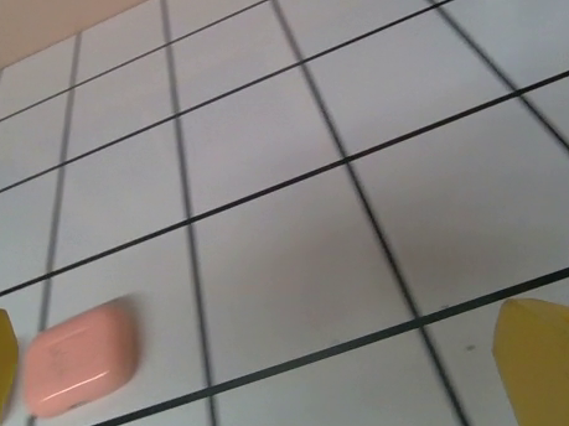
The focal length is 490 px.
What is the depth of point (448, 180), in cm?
25.0
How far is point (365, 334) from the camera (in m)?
0.22
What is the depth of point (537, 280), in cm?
20.5
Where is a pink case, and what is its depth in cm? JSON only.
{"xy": [82, 359], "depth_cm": 23.8}
